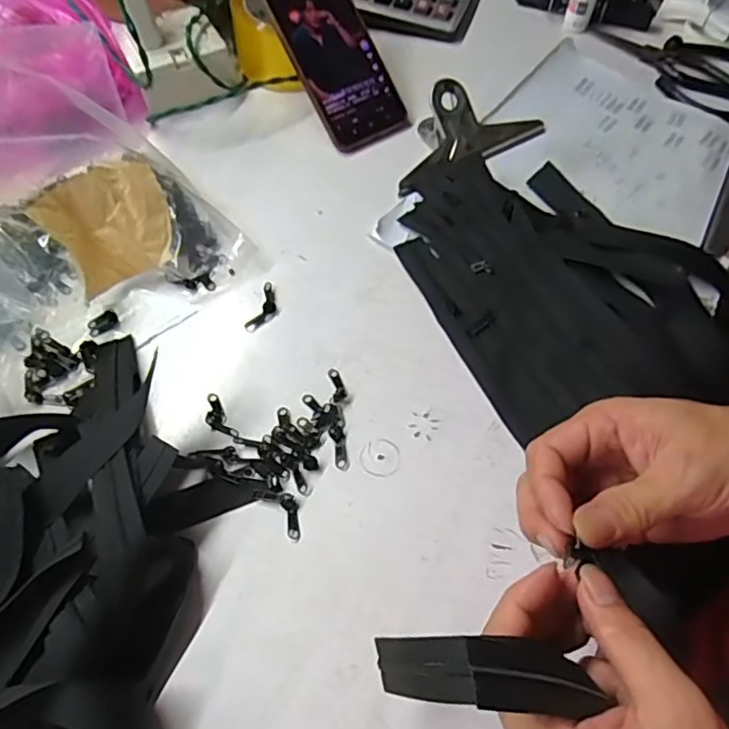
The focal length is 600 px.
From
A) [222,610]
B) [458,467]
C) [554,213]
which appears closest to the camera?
[222,610]

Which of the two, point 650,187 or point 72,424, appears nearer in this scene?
point 72,424

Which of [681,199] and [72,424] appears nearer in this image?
[72,424]

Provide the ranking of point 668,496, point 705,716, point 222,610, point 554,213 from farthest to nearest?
point 554,213 > point 222,610 > point 668,496 > point 705,716

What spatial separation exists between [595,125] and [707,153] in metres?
0.097

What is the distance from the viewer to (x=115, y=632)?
0.299 m

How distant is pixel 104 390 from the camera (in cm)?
39.3

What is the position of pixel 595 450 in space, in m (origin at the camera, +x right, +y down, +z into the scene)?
(0.114, 0.043, 0.294)

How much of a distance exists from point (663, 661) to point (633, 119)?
0.482 meters

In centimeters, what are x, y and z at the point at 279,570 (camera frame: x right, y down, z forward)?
(-5.0, 12.2, 34.7)

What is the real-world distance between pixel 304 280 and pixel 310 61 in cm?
20.4

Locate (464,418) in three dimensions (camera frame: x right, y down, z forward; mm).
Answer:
(67, 37, 400)

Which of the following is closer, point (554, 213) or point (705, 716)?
point (705, 716)

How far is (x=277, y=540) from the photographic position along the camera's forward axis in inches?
14.00

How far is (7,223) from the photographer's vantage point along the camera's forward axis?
0.392 metres

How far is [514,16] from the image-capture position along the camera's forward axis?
0.665 metres

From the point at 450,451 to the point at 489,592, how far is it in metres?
0.090

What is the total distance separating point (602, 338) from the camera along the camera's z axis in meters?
0.414

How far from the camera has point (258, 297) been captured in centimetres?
45.1

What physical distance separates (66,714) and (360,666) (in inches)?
5.69

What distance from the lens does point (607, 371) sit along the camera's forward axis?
403 millimetres

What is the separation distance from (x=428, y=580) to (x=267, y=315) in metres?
0.219

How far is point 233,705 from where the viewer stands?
31.1cm
